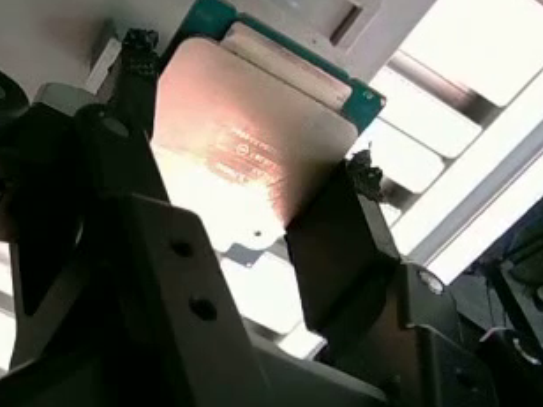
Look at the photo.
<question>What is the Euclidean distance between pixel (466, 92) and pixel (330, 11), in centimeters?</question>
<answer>6.4</answer>
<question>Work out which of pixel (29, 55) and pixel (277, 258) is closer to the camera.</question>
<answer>pixel (29, 55)</answer>
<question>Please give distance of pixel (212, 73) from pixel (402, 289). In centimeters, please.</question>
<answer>5.4</answer>
